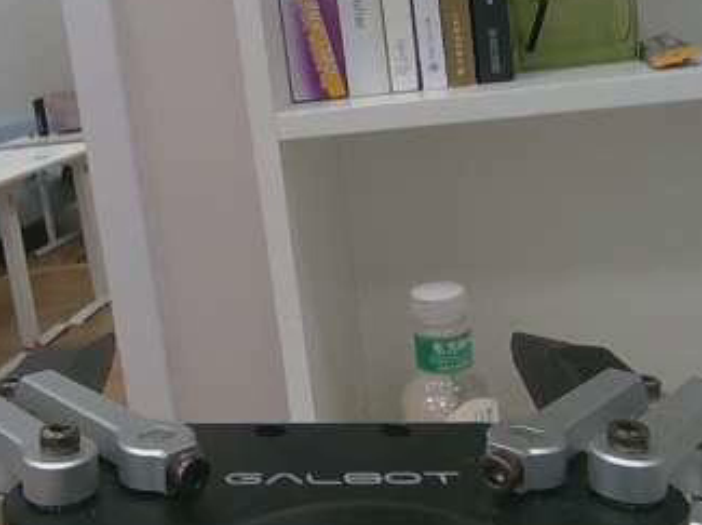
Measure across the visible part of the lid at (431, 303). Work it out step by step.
True size ≈ 3.9 cm
Edges: (411, 303), (465, 303)
Size in the image = 465 - 411 = 54 px
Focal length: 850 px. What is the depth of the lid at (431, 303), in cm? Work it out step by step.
Distance from the camera = focal length · true size / size in the image = 850 · 3.9 / 54 = 61.4 cm
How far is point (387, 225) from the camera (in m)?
0.829
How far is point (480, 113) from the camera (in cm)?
55.0
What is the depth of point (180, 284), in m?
0.897
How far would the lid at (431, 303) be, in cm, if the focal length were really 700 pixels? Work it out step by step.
Distance from the camera = focal length · true size / size in the image = 700 · 3.9 / 54 = 50.6 cm
